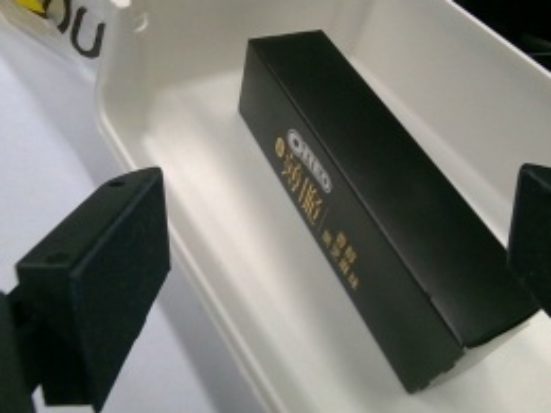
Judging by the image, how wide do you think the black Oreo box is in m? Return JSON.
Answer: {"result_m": 0.067}
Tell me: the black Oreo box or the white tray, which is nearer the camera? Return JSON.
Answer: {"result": "black Oreo box"}
